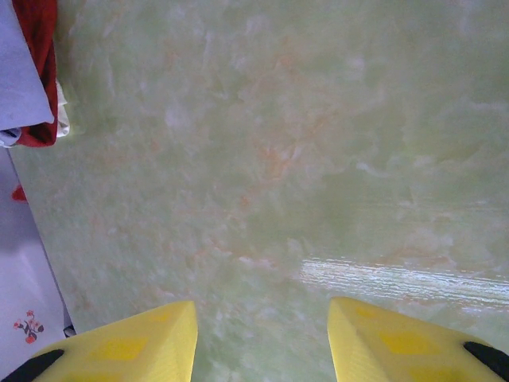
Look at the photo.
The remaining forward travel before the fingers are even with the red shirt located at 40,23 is 0.322 m.
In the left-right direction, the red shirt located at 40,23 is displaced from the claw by 0.244 m to the left.
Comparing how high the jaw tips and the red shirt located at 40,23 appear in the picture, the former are lower.
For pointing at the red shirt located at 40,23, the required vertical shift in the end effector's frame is up.
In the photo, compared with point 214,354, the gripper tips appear higher.
